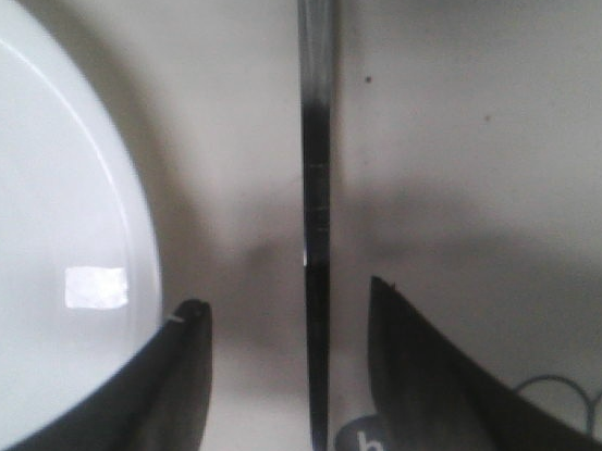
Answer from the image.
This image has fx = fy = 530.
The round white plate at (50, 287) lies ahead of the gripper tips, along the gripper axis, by 3.0 centimetres.
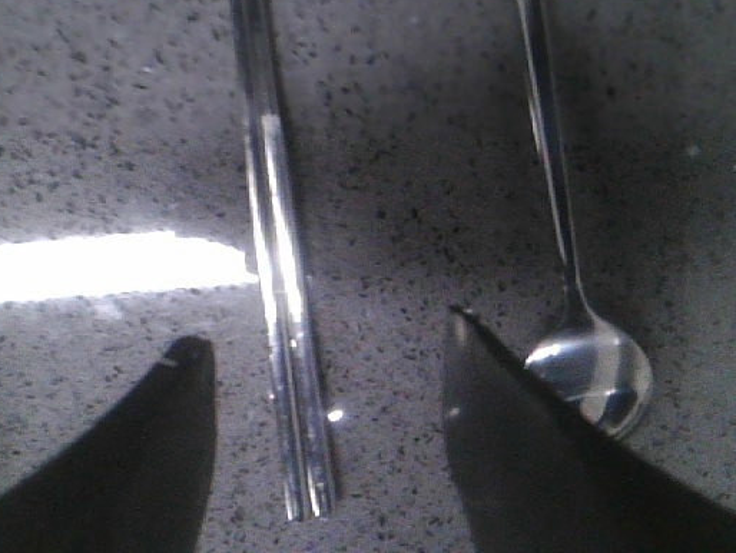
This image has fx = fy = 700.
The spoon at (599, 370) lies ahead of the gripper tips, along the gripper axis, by 6.8 centimetres.
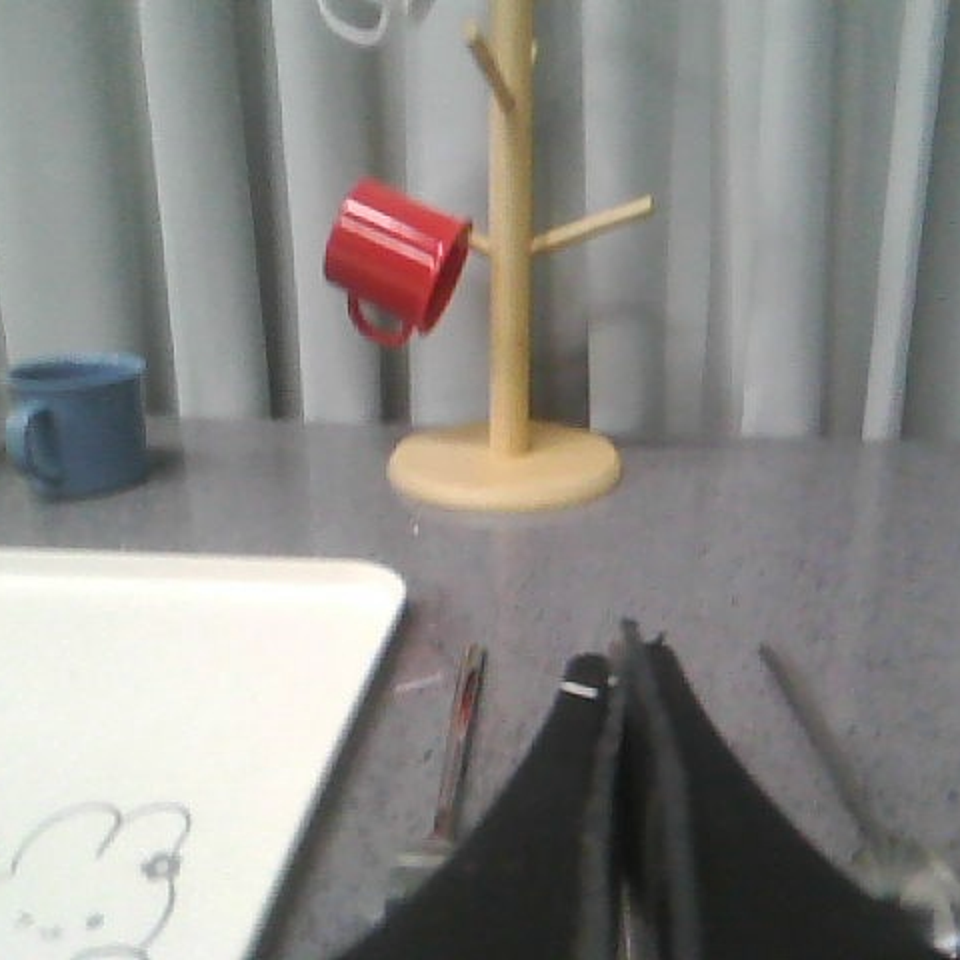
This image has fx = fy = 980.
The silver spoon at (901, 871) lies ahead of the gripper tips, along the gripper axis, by 14.2 centimetres.
